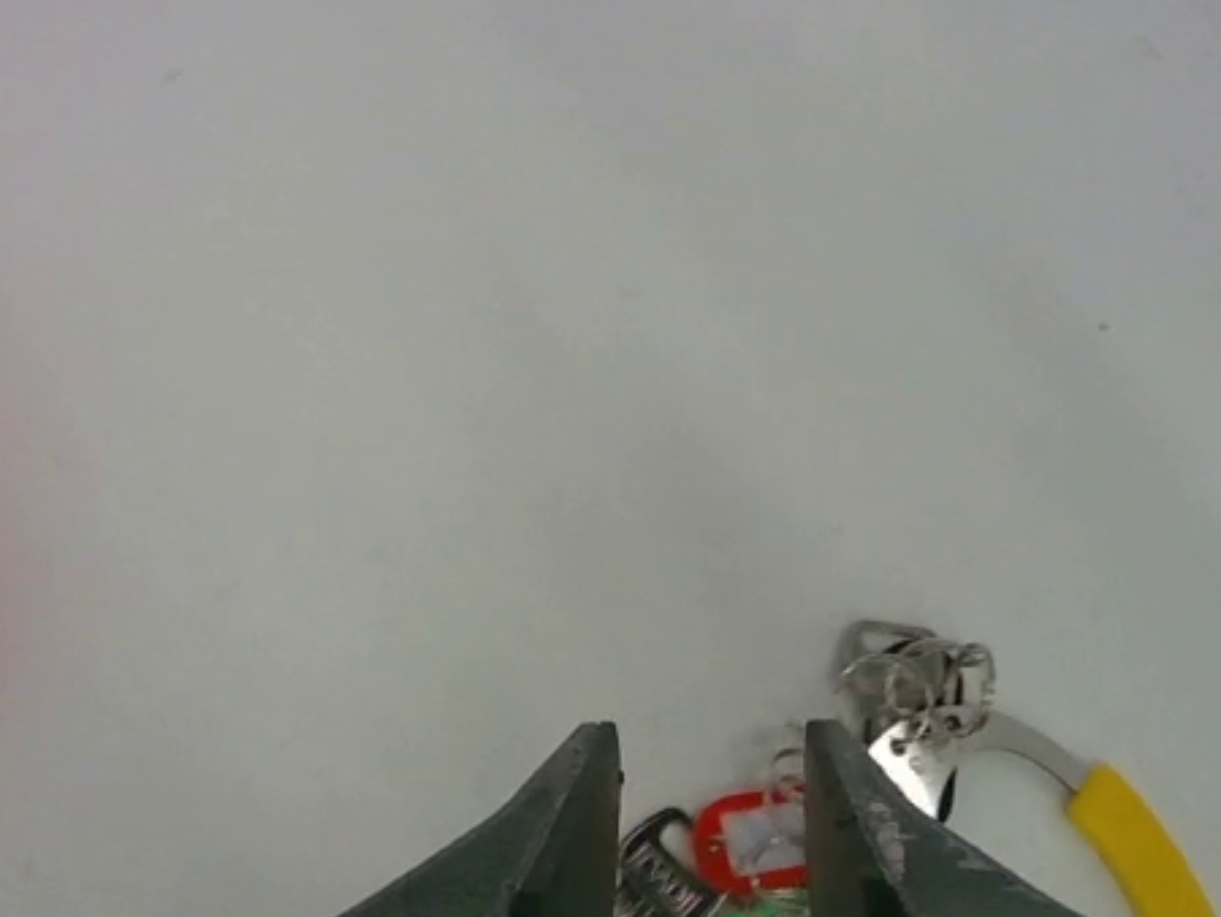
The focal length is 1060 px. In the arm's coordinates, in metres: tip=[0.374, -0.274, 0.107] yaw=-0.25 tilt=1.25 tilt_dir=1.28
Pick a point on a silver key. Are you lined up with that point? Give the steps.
Silver key: at (657, 885)
Where the gripper would land if lowered vertically: (655, 841)
Offset right in the picture ≈ 0.001 m
Offset up in the picture ≈ -0.010 m
Picture right, in the arm's axes = (cos(yaw), sin(yaw)) = (cos(-0.25), sin(-0.25)) = (0.969, -0.247)
Picture up, in the arm's axes = (-sin(yaw), cos(yaw)) = (0.247, 0.969)
Move = offset right * picture right + offset up * picture up = 0.001 * (0.969, -0.247) + (-0.010) * (0.247, 0.969) = (-0.002, -0.010) m
Goal = tip + move = (0.374, -0.274) + (-0.002, -0.010) = (0.372, -0.284) m
Length of the move = sqrt((-0.002)^2 + (-0.010)^2) = 0.010 m
Lined up (within 0.02 m)? 0.010 < 0.02, so yes
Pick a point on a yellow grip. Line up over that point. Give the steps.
Yellow grip: at (1157, 880)
Where the gripper would land if lowered vertically: (655, 841)
Offset right in the picture ≈ 0.117 m
Offset up in the picture ≈ -0.007 m
Picture right, in the arm's axes = (cos(yaw), sin(yaw)) = (cos(-0.25), sin(-0.25)) = (0.969, -0.247)
Picture up, in the arm's axes = (-sin(yaw), cos(yaw)) = (0.247, 0.969)
Move = offset right * picture right + offset up * picture up = 0.117 * (0.969, -0.247) + (-0.007) * (0.247, 0.969) = (0.112, -0.036) m
Goal = tip + move = (0.374, -0.274) + (0.112, -0.036) = (0.486, -0.310) m
Length of the move = sqrt(0.112^2 + (-0.036)^2) = 0.118 m
Lined up before the move (within 0.02 m)? 0.118 >= 0.02, so no
